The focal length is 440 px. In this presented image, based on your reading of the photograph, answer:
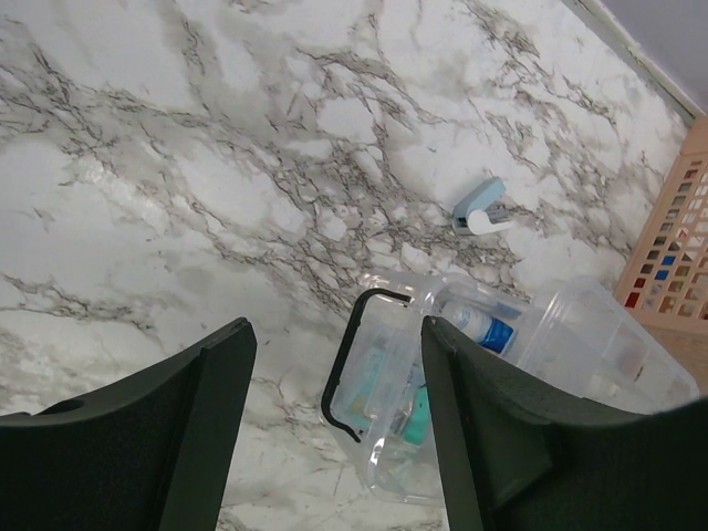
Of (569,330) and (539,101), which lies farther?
(539,101)

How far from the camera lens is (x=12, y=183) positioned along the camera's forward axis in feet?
0.97

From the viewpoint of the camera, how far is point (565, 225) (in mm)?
508

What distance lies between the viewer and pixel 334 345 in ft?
1.32

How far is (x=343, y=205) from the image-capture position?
39.4 centimetres

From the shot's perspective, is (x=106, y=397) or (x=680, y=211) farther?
(x=680, y=211)

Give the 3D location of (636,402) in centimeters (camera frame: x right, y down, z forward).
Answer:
(22.6, 10.6, 34.8)

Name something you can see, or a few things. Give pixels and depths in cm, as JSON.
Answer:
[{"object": "black handle", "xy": [340, 363], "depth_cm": 32.9}]

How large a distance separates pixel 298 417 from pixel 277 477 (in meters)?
0.06

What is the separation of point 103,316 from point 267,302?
4.88 inches

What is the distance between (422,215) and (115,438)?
386 mm

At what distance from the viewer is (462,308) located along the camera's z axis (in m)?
0.43

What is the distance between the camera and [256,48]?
13.87 inches

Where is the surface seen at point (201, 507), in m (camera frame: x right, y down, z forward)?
(-0.035, 0.053, 0.097)

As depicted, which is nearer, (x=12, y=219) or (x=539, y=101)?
(x=12, y=219)

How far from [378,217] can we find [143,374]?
33.1 centimetres

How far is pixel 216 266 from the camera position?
0.35m

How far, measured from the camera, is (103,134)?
1.031ft
